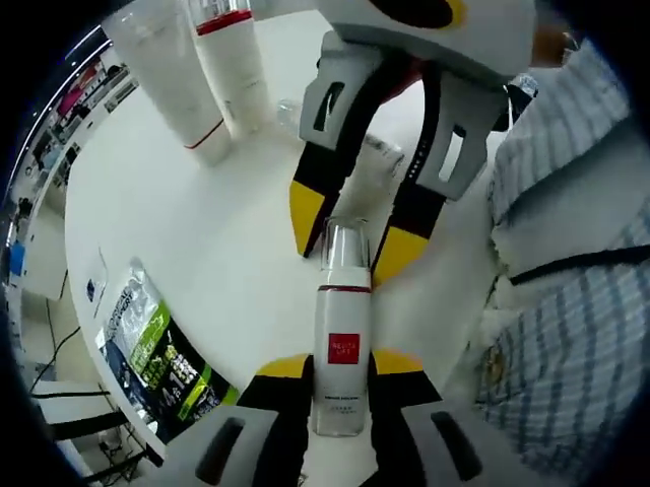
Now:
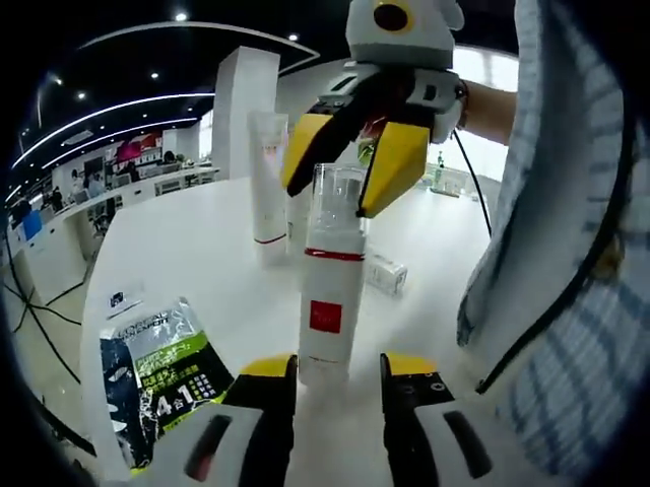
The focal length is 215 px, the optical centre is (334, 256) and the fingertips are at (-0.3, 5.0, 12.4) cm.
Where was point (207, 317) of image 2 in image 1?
[162, 276]
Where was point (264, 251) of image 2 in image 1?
[200, 152]
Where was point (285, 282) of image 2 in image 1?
[234, 182]
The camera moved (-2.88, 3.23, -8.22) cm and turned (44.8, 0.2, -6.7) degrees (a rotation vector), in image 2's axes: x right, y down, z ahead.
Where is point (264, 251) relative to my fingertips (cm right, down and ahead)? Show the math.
Match in image 1: (200, 152)
Lens distortion: too large to triangulate
Estimated depth ≈ 25.2 cm
Right of the camera ≈ -8.6 cm
Down from the camera ≈ -0.6 cm
From the fingertips = (right, down, depth) − fingertips = (-8.6, -0.6, 25.2) − (-0.3, 5.0, 12.4) = (-8.3, -5.6, 12.8) cm
Would closing now pinch that exact spot? no
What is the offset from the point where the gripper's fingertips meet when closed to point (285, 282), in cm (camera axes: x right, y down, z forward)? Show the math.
Match in image 1: (234, 182)
Lens distortion: too large to triangulate
Estimated depth ≈ 23.1 cm
Right of the camera ≈ -5.4 cm
Down from the camera ≈ 2.9 cm
From the fingertips = (right, down, depth) − fingertips = (-5.4, 2.9, 23.1) − (-0.3, 5.0, 12.4) = (-5.1, -2.1, 10.7) cm
Would closing now pinch that exact spot? no
